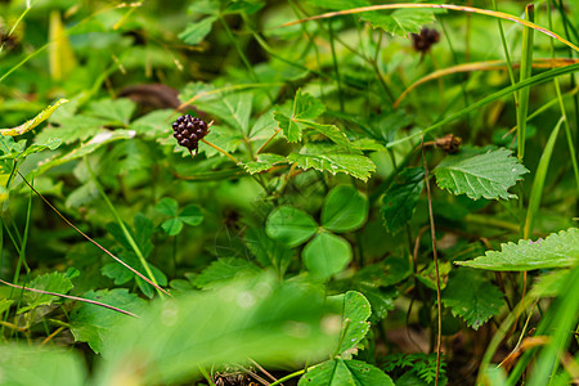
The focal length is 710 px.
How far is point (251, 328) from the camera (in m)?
0.162
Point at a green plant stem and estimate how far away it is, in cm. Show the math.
Position in the image: (523, 77)
Edges: (520, 158), (530, 4)
Size in the image = √((530 − 520)² + (158 − 4)²) = 154 px
Actual size ≈ 5.4 cm
Distance from the camera = focal length × actual size / size in the image = 710 × 5.4 / 154 = 24.9 cm
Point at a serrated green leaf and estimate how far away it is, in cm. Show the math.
Position in the image: (480, 175)
Edges: (436, 176), (528, 171)
Size in the image = √((528 − 436)² + (176 − 171)²) = 92 px
Actual size ≈ 3.2 cm
Distance from the camera = focal length × actual size / size in the image = 710 × 3.2 / 92 = 24.7 cm
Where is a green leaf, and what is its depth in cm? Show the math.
Position in the image: (88, 147)
Edges: (39, 169), (131, 130)
Size in the image = √((131 − 39)² + (169 − 130)²) = 100 px
Actual size ≈ 3.8 cm
Distance from the camera = focal length × actual size / size in the image = 710 × 3.8 / 100 = 27.0 cm
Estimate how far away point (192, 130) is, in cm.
25.0
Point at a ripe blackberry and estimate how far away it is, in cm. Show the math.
Position in the image: (189, 131)
Edges: (180, 116), (197, 149)
Size in the image = √((197 − 180)² + (149 − 116)²) = 37 px
Actual size ≈ 1.3 cm
Distance from the camera = focal length × actual size / size in the image = 710 × 1.3 / 37 = 24.9 cm
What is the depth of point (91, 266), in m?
0.270
